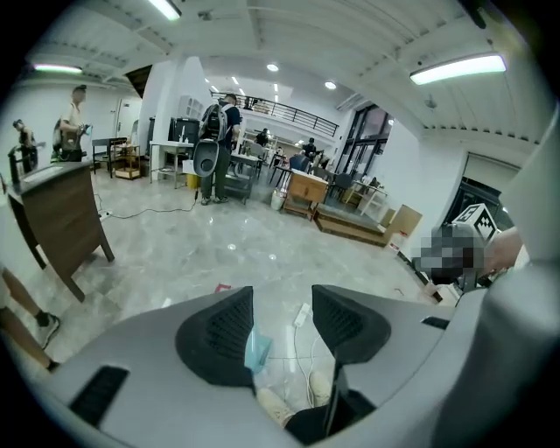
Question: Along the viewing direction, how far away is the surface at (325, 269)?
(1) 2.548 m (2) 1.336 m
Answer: (2) 1.336 m

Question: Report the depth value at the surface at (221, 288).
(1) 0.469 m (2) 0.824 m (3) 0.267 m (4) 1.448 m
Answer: (2) 0.824 m

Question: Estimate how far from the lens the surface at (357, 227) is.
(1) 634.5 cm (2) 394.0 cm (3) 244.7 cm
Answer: (3) 244.7 cm

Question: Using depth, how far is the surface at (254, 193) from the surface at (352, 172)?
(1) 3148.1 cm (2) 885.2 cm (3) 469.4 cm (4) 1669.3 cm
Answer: (3) 469.4 cm

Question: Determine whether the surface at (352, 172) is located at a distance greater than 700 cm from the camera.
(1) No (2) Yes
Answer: (1) No

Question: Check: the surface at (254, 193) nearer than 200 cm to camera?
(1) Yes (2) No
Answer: (2) No

